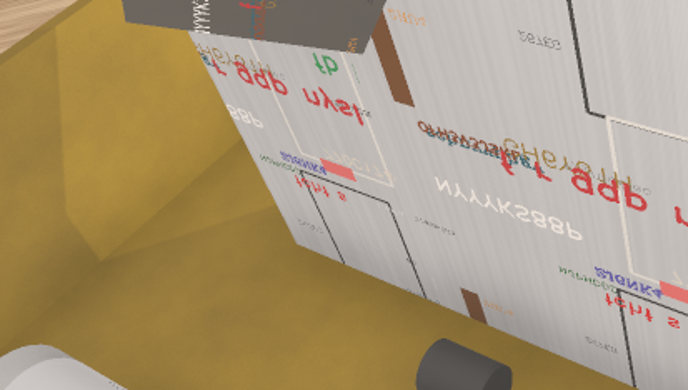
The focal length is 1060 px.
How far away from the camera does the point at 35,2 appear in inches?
30.27

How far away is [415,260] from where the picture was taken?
0.445 m

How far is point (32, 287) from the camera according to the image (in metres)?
0.509

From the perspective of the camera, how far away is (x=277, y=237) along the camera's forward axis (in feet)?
1.705

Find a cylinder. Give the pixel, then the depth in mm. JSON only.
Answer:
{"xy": [463, 380], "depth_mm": 398}
